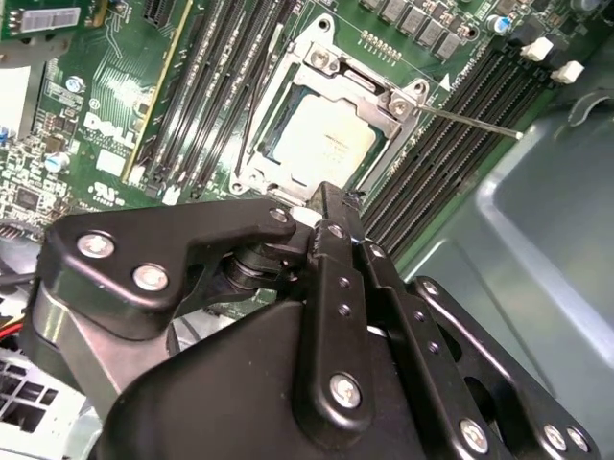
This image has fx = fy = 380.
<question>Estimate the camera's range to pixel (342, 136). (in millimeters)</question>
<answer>Roughly 193 millimeters.</answer>
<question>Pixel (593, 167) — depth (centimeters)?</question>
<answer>Close to 16.3 centimeters.</answer>
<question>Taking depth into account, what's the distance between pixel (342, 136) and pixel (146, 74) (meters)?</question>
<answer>I'd say 0.101 meters.</answer>
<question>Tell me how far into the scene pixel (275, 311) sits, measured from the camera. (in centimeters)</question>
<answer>It's 8.1 centimeters away.</answer>
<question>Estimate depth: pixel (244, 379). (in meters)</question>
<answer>It's about 0.063 meters away.</answer>
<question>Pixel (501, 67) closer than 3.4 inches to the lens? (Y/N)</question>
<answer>N</answer>
